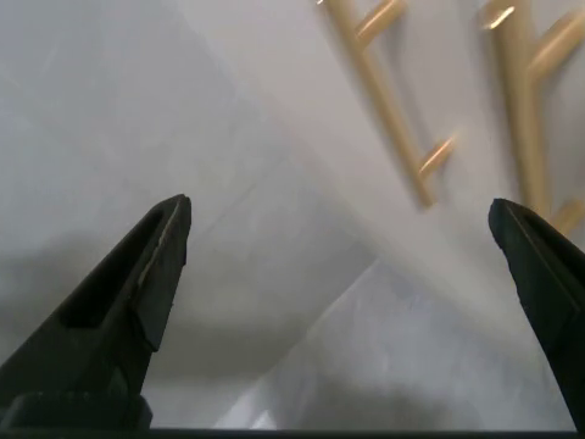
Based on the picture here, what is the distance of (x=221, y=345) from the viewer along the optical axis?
0.800m

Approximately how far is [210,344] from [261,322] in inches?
4.16

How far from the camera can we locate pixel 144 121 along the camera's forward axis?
0.519m

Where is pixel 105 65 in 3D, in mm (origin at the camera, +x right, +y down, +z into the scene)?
(-215, -178, 471)

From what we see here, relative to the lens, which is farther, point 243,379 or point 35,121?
point 243,379

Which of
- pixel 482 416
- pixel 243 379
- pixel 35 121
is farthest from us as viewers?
pixel 243 379

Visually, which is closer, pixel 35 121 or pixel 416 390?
pixel 35 121

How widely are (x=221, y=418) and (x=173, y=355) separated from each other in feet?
0.900

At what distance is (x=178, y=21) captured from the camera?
18.75 inches

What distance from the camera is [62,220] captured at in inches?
21.25

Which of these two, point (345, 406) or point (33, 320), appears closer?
point (33, 320)

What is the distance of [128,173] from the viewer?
1.784ft

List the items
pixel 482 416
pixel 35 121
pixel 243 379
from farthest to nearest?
pixel 243 379
pixel 482 416
pixel 35 121

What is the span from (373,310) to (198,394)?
0.416m

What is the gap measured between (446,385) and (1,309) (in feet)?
2.362

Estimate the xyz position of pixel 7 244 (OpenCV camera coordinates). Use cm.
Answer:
(-36.3, 3.2, 52.8)

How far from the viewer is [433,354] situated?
0.753 metres

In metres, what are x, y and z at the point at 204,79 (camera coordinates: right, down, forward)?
(-0.113, -0.181, 0.523)

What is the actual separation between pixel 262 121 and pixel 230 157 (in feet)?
0.232

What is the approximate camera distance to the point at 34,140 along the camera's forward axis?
1.576ft

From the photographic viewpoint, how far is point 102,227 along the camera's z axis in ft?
1.864

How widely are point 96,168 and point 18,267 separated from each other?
17.4cm

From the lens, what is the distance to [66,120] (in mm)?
483
